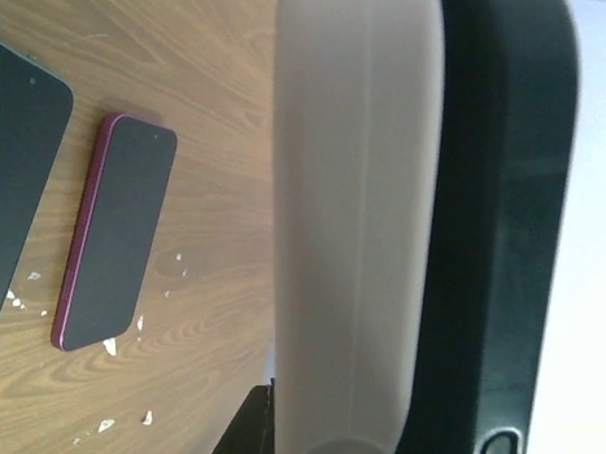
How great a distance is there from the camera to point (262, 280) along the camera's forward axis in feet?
2.11

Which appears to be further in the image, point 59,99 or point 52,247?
point 52,247

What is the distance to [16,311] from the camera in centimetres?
26.4

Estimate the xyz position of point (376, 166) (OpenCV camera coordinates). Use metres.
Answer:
(0.006, -0.005, 0.043)

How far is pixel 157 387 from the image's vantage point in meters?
0.44

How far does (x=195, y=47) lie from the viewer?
0.36 m

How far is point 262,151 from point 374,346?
491 mm

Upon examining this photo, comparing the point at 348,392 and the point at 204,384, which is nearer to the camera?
the point at 348,392

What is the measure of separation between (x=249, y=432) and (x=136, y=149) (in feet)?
0.87

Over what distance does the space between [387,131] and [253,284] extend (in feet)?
1.90

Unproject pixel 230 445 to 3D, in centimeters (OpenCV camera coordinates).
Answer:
(-1.0, 3.0, 6.8)

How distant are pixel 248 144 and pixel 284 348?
1.480ft

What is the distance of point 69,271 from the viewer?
0.29 metres

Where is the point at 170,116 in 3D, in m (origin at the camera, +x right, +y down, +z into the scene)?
(-0.092, -0.077, 0.352)

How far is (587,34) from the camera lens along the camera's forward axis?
0.70 metres

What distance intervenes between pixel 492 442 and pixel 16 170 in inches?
9.36

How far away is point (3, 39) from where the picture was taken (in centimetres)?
21.6

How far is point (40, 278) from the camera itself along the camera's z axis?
275 mm

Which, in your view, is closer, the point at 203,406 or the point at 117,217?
the point at 117,217

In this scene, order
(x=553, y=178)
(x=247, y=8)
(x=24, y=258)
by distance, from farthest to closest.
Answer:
(x=247, y=8), (x=24, y=258), (x=553, y=178)

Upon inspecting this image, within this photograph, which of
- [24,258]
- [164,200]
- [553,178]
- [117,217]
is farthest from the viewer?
[164,200]

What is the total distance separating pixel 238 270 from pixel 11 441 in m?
0.29

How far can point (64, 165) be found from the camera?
0.27 meters
